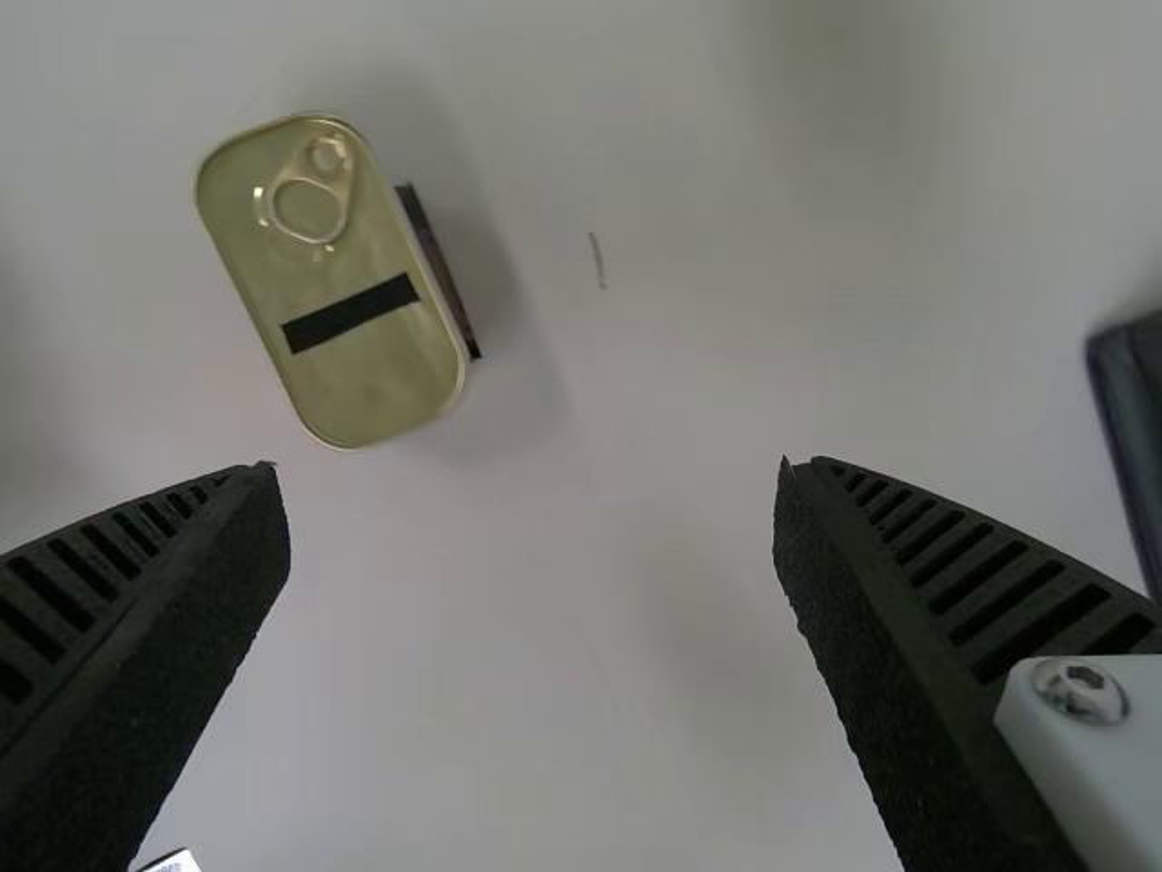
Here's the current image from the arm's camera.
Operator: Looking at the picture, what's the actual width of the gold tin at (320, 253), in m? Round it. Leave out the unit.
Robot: 0.06
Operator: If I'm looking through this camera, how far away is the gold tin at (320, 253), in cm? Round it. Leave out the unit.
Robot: 22
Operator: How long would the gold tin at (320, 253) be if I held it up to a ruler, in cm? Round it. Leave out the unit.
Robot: 10
